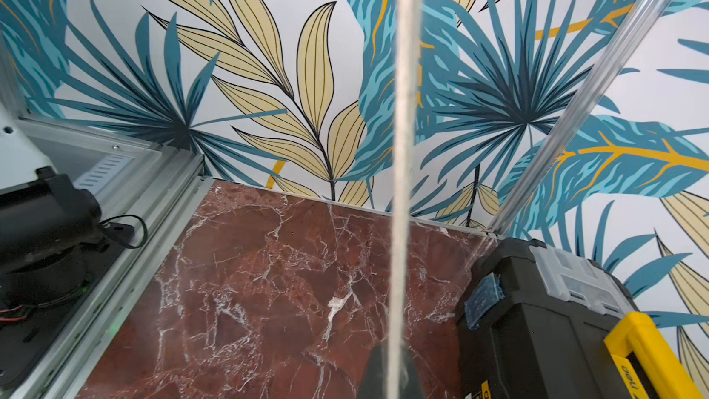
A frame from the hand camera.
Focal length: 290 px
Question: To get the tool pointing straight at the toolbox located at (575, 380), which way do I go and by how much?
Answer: 0.172 m to the right and 0.173 m down

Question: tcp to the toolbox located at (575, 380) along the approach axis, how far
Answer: Around 0.106 m

